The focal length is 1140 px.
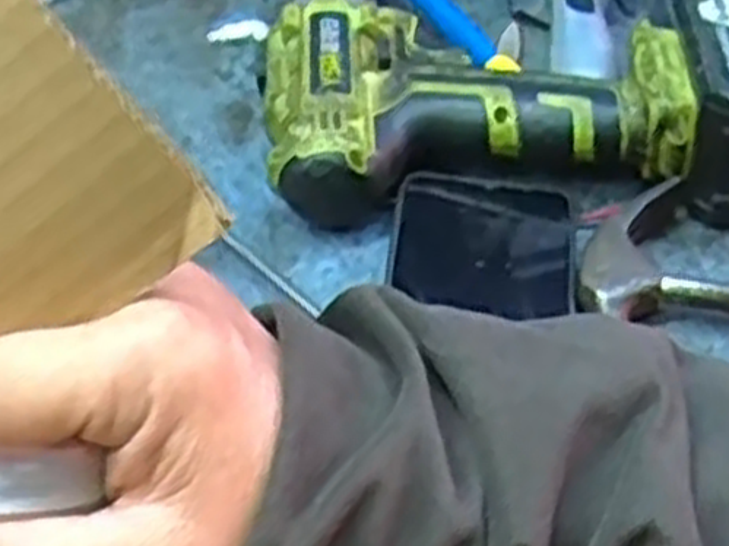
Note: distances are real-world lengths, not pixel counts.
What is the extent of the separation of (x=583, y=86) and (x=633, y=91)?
0.022 meters

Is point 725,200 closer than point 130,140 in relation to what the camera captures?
No

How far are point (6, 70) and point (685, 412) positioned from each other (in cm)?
19.8

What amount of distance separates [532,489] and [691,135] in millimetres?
229

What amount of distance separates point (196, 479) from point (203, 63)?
0.357m

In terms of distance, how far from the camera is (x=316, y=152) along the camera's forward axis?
46.6cm

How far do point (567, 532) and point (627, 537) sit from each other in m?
0.017

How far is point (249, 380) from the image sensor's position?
0.919 ft

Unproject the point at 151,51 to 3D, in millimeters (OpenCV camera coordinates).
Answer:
(-109, -114, 597)

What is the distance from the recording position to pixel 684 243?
0.492 m

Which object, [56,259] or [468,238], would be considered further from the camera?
[468,238]

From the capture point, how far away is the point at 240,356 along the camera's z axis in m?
0.282

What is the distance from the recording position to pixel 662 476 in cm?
29.5

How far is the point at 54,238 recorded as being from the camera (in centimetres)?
26.9

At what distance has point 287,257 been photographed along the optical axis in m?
0.494

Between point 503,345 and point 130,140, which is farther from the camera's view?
point 503,345

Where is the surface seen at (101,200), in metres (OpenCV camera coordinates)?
(-0.059, -0.016, 0.264)

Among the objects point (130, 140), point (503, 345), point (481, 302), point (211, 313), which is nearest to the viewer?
point (130, 140)

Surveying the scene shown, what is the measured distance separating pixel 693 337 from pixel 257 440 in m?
0.246

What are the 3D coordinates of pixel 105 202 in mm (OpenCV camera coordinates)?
(-58, -16, 263)

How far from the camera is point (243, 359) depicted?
0.282 metres

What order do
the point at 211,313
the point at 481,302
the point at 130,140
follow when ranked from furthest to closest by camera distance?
1. the point at 481,302
2. the point at 211,313
3. the point at 130,140

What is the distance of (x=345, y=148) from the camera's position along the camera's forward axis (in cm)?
46.8
